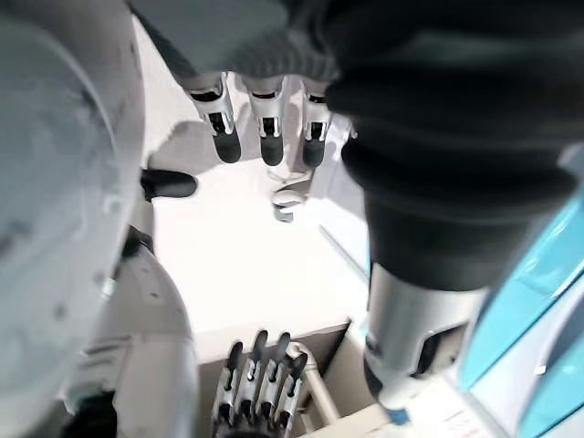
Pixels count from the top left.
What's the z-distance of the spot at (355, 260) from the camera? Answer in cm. 59.3 cm
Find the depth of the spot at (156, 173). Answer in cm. 71.4 cm
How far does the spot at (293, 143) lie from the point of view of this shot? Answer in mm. 806 mm
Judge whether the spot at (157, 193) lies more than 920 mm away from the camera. no
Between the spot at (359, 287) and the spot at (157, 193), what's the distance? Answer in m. 0.557 m
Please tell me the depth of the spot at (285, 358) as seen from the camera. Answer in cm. 24.0 cm
